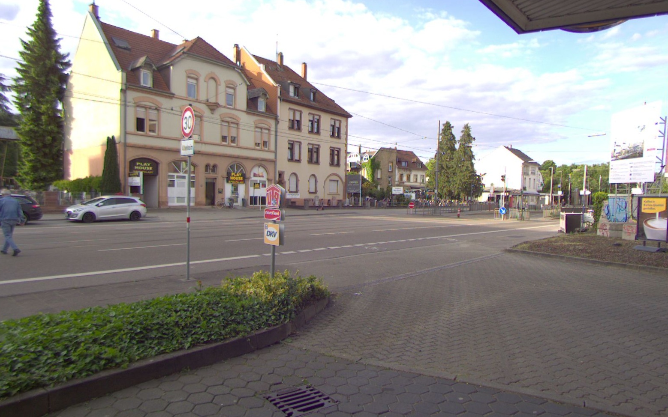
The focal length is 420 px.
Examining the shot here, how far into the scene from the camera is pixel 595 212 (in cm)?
2258

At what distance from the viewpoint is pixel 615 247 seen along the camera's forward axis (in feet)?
40.0

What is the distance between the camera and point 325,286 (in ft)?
26.6

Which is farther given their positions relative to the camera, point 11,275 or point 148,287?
point 11,275

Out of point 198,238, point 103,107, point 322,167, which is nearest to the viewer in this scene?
point 198,238

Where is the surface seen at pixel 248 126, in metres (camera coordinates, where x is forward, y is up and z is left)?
(41.82, 7.83, 8.52)

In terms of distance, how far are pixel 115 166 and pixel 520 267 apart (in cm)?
3061

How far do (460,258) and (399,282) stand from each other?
3.95 metres

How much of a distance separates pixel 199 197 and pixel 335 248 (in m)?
26.9

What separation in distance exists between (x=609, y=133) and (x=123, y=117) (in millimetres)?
31808

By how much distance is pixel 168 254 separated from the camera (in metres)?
11.5

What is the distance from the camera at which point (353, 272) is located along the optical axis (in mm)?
9648

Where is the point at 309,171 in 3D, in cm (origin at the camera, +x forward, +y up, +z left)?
(4907, 410, 287)

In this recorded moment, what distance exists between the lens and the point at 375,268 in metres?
10.3

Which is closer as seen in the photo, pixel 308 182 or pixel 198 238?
pixel 198 238

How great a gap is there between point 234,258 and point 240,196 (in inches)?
1221

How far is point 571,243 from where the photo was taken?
13.3 metres

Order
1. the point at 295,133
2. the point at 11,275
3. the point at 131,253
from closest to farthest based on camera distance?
the point at 11,275 < the point at 131,253 < the point at 295,133

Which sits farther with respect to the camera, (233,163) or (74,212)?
(233,163)

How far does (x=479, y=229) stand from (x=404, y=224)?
13.2ft

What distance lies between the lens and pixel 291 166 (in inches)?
1840

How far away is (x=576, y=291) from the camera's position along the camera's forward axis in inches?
289

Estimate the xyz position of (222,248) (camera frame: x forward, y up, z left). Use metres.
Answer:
(12.94, -1.18, 3.44)
